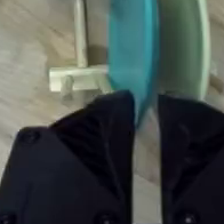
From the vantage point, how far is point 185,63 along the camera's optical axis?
22.6cm

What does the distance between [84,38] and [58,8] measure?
0.095 feet

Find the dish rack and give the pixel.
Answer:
(78, 35)

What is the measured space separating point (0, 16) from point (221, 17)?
0.165 meters

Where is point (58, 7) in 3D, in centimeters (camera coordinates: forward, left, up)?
(30.4, 3.9, 7.7)

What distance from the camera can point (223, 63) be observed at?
0.327 m

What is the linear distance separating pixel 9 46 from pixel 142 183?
0.500ft

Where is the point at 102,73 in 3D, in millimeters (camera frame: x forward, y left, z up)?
(304, 7, 28)

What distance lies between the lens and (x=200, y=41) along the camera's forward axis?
0.685ft

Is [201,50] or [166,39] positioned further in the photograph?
[166,39]

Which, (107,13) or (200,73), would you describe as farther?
(107,13)

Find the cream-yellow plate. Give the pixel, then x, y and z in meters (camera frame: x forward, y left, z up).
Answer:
(179,19), at (0.225, -0.037, 0.051)

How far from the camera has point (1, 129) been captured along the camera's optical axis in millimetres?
328

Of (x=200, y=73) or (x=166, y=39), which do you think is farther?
(x=166, y=39)

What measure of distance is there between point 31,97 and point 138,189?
116 millimetres

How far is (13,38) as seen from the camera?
308 mm

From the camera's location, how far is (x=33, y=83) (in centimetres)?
31.9

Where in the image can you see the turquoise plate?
(129, 30)

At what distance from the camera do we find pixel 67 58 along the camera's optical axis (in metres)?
0.315

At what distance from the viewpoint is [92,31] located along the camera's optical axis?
0.309 meters
